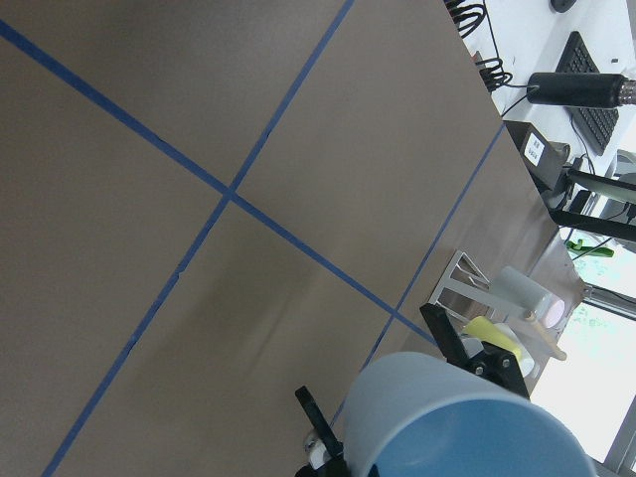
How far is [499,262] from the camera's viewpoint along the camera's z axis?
3.191 feet

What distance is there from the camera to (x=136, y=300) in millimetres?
478

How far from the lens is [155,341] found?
0.504m

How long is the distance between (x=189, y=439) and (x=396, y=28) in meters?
0.586

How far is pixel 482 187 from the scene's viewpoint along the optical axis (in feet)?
2.775

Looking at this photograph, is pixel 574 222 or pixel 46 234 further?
pixel 574 222

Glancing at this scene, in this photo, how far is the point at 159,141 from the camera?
1.468 feet

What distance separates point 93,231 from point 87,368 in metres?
0.143

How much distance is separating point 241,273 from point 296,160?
152mm

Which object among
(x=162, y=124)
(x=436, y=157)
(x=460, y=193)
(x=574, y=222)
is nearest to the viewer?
(x=162, y=124)

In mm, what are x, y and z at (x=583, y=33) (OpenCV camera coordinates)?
(662, -519, 1147)

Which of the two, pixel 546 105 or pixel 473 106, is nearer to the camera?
pixel 473 106

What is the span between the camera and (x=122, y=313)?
18.59 inches

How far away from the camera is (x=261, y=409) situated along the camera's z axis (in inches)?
25.26

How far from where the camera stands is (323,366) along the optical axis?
700mm

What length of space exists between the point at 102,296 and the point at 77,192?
107 mm

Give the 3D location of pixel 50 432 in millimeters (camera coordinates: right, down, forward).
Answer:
(-267, 190, 457)

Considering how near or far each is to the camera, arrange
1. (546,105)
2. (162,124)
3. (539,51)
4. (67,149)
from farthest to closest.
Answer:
1. (546,105)
2. (539,51)
3. (162,124)
4. (67,149)

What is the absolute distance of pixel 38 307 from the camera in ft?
1.373

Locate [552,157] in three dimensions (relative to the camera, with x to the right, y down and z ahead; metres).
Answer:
(0.541, -0.194, 1.071)

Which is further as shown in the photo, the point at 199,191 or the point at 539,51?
the point at 539,51

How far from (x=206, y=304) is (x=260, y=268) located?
79 mm

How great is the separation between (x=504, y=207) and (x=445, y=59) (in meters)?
0.361
